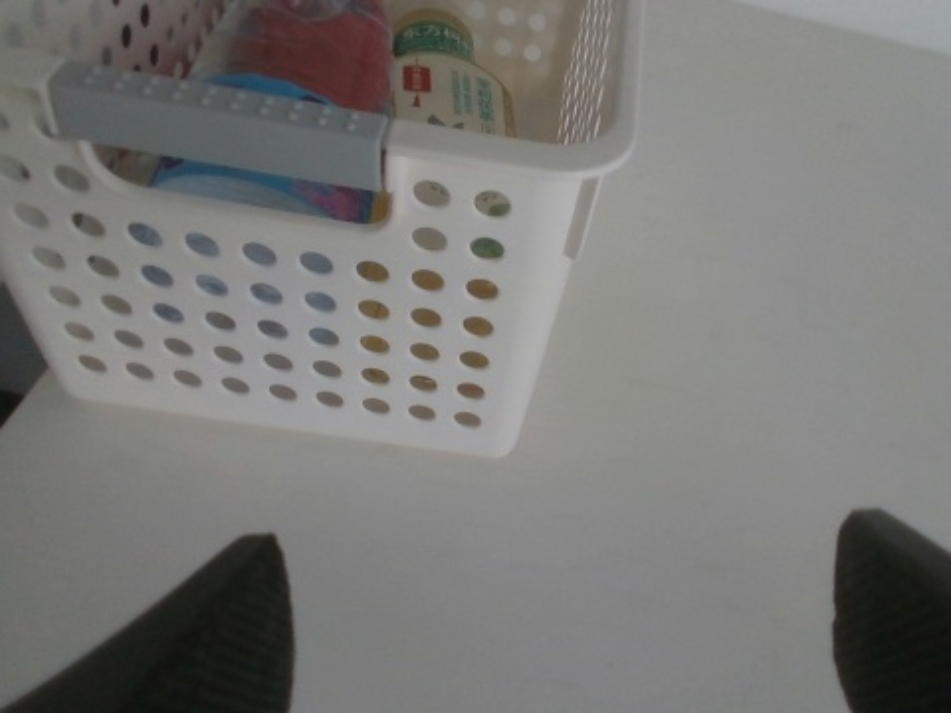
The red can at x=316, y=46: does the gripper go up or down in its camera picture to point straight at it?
up

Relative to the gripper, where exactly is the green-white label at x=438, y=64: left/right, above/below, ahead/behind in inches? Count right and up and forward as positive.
(-1.8, +2.1, +11.0)

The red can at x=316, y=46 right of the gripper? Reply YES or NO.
NO

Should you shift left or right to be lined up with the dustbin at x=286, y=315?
left

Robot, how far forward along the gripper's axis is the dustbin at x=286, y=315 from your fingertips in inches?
5.6

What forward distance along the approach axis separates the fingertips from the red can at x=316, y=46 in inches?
8.7

